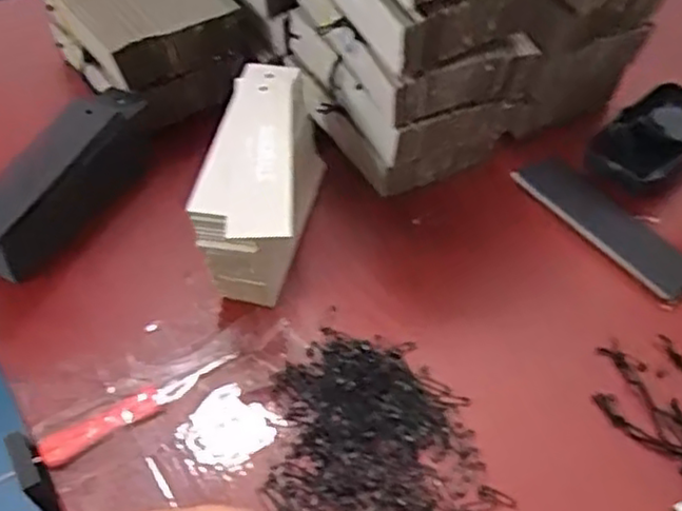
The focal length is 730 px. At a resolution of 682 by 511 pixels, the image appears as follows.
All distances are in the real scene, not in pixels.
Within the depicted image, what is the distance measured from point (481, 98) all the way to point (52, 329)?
28.4 cm

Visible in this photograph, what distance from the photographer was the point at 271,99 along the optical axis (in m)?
0.418

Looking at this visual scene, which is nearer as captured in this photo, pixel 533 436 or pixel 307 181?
pixel 533 436

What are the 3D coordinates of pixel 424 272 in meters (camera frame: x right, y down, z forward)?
(0.050, 0.010, 0.449)

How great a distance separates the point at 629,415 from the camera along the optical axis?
15.46 inches

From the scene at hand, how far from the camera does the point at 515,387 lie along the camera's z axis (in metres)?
0.401

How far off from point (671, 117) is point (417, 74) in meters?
0.221

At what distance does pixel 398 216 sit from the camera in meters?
0.479

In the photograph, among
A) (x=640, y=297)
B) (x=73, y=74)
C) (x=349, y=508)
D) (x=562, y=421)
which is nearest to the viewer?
(x=349, y=508)

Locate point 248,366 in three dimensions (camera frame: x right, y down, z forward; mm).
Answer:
(-51, 60, 398)

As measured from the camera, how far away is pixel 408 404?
0.386 m

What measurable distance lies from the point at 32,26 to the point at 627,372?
46.9 centimetres

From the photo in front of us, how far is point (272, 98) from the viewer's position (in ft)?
1.376

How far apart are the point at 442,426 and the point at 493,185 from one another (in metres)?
0.186

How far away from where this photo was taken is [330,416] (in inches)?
14.98

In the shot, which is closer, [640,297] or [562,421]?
[562,421]

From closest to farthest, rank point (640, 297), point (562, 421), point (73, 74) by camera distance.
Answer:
1. point (562, 421)
2. point (640, 297)
3. point (73, 74)

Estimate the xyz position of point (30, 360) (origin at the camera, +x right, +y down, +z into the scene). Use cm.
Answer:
(-16.8, 5.7, 38.8)

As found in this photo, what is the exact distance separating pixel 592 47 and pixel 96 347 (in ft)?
1.201

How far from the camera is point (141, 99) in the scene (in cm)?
47.0

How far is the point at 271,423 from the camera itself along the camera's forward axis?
0.377 meters

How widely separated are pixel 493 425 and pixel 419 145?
17.6cm
